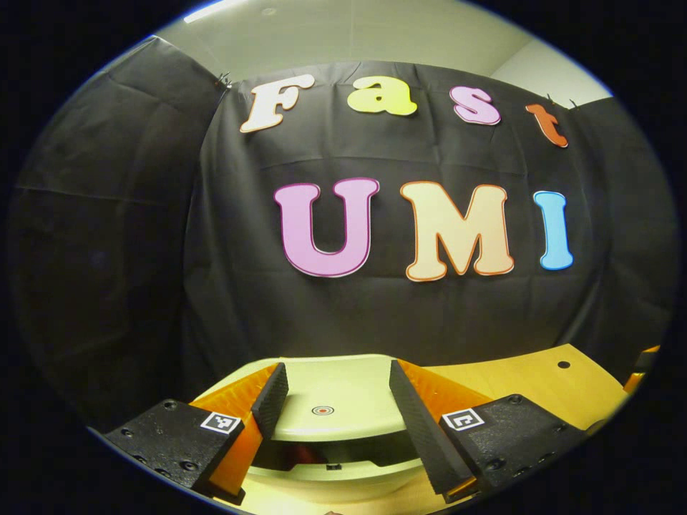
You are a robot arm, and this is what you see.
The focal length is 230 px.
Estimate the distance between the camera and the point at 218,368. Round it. 72 cm
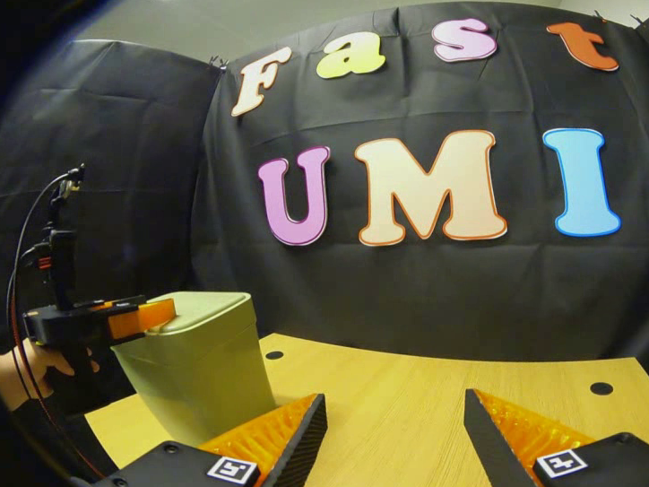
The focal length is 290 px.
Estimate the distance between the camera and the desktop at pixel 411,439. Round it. 34 cm
